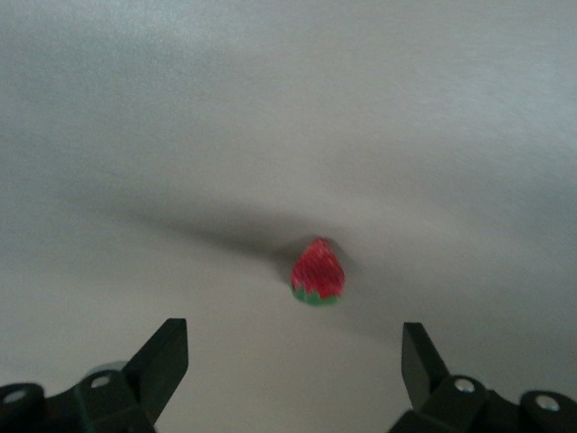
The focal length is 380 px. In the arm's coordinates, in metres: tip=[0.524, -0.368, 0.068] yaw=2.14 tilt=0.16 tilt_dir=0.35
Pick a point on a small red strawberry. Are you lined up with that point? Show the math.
Small red strawberry: at (317, 272)
Going straight down, the gripper lands at: (303, 288)
Offset right in the image ≈ 0.008 m
Offset up in the image ≈ 0.010 m
Image right, in the arm's axes = (cos(yaw), sin(yaw)) = (cos(2.14), sin(2.14)) = (-0.539, 0.842)
Image up, in the arm's axes = (-sin(yaw), cos(yaw)) = (-0.842, -0.539)
Move = offset right × image right + offset up × image up = 0.008 × (-0.539, 0.842) + 0.010 × (-0.842, -0.539) = (-0.013, 0.001) m
Target = tip + move = (0.524, -0.368) + (-0.013, 0.001) = (0.511, -0.367) m
Length of the move = √((-0.013)² + 0.001²) = 0.013 m
Lined up (within 0.02 m)? 0.013 < 0.02, so yes
